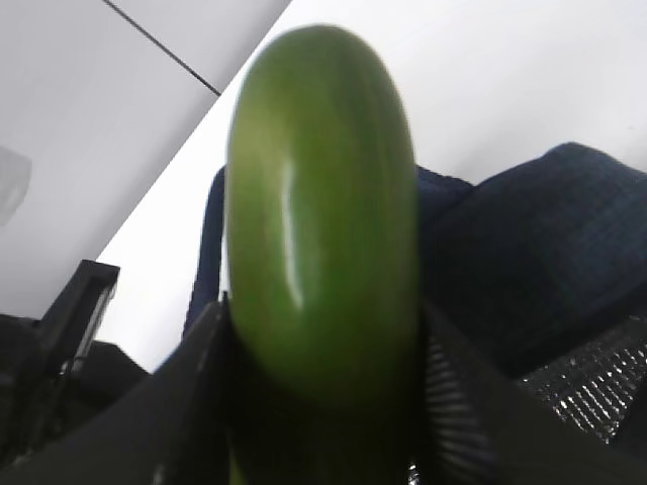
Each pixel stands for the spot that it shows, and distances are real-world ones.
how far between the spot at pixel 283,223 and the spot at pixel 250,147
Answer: 1.6 centimetres
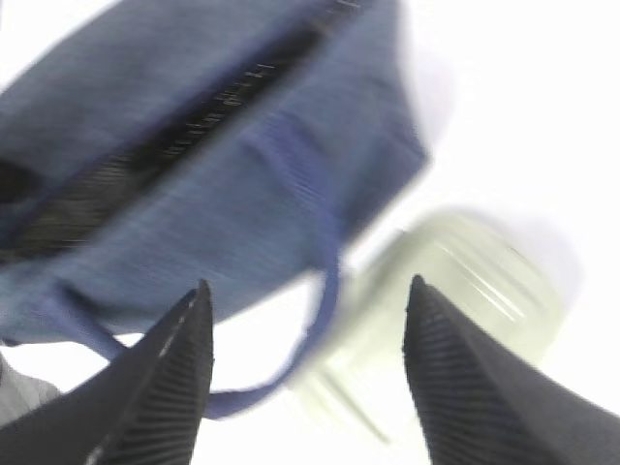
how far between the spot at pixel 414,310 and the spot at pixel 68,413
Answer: 7.1 centimetres
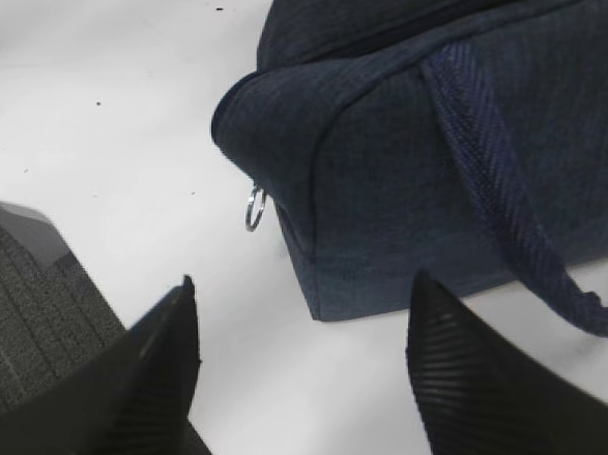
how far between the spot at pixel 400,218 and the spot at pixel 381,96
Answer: 5.8 centimetres
